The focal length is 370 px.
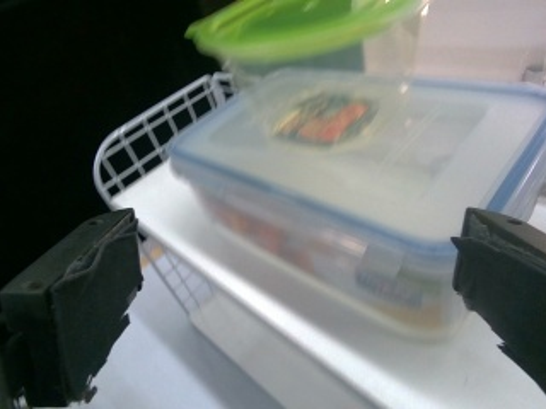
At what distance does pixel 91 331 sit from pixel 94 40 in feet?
4.179

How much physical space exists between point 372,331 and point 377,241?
6.4 centimetres

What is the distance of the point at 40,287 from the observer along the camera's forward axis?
0.062 meters

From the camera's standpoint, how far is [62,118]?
1.120 m

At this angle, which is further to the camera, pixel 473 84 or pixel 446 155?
pixel 473 84

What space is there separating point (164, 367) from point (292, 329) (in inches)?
11.84

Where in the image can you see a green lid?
[297,26]

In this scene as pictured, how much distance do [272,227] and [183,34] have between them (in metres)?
1.332

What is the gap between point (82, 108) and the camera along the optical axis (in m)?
1.152

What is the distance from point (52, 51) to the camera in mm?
1046

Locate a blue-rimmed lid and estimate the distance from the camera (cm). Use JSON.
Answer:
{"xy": [381, 171], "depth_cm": 16.8}

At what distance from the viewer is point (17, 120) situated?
1.043m

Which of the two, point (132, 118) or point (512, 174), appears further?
point (132, 118)

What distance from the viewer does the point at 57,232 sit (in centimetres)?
120.0

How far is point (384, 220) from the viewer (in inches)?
5.76

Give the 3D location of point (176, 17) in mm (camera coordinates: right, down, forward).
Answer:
(-339, -657, 1290)

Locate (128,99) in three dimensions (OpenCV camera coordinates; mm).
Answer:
(-491, -357, 1249)

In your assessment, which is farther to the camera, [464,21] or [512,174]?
[464,21]

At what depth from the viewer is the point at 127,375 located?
0.432 metres
